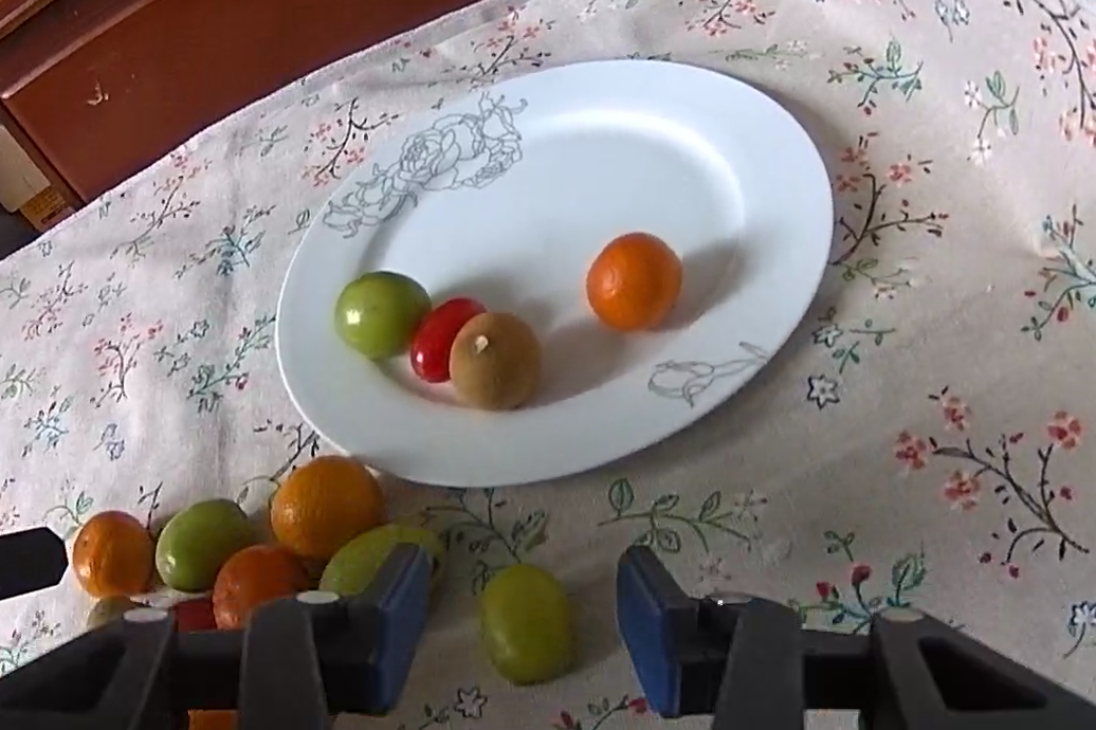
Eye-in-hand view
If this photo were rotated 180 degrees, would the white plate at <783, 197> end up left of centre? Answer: yes
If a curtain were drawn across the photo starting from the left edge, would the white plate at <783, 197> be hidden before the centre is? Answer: no
